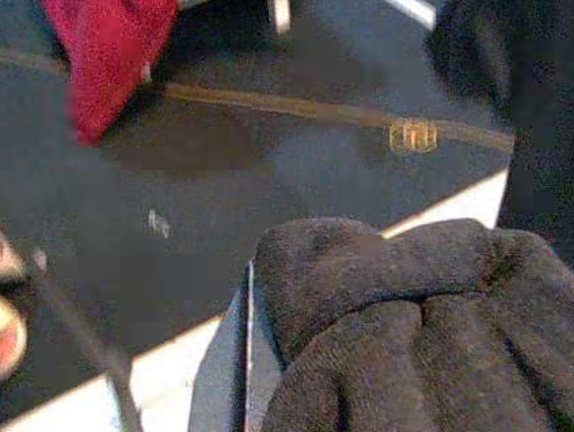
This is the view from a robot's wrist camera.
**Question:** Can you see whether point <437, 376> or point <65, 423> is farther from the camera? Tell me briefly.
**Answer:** The farther one is point <65, 423>.

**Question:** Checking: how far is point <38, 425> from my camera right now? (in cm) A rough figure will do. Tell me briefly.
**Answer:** About 89 cm from the camera.

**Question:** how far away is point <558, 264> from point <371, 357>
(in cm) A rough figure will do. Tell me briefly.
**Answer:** Just about 3 cm.

